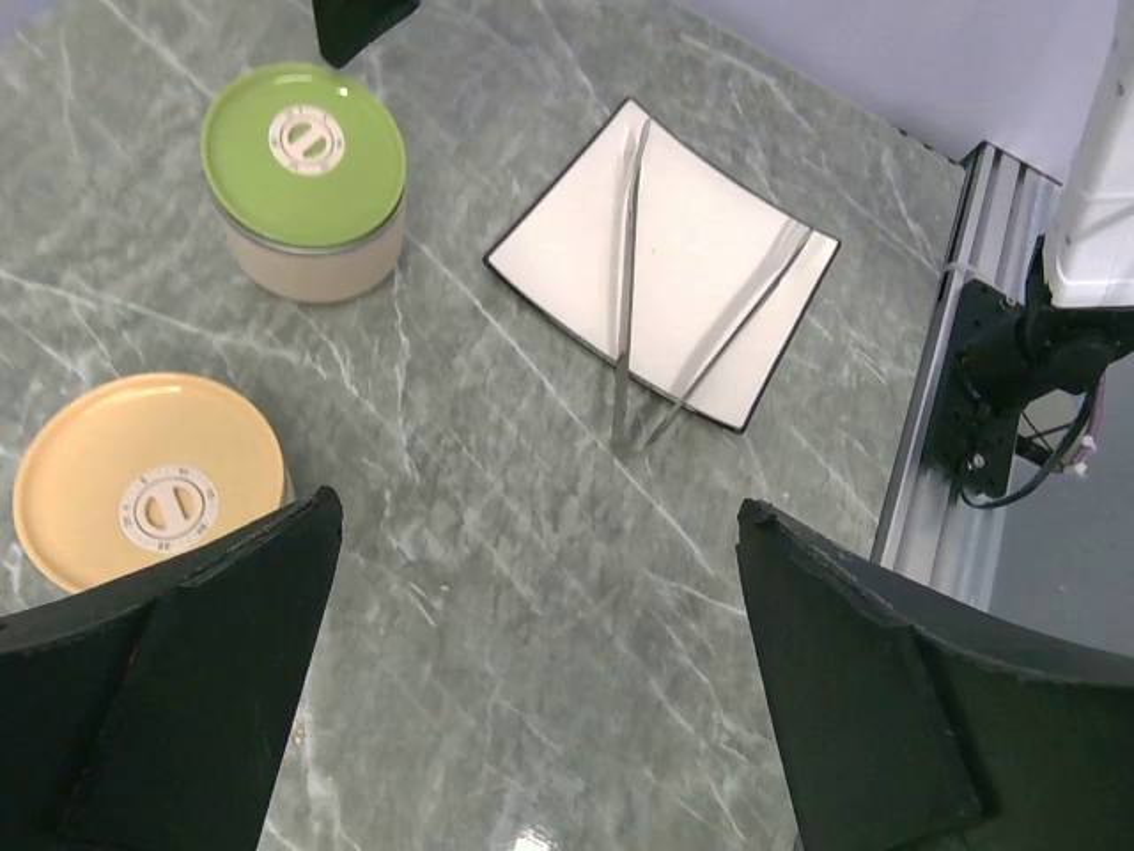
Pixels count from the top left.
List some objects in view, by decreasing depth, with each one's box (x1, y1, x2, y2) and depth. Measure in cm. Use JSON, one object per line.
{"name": "white square pad", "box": [485, 101, 838, 431], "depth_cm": 54.1}
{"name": "green lid container", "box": [202, 64, 408, 250], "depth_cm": 41.2}

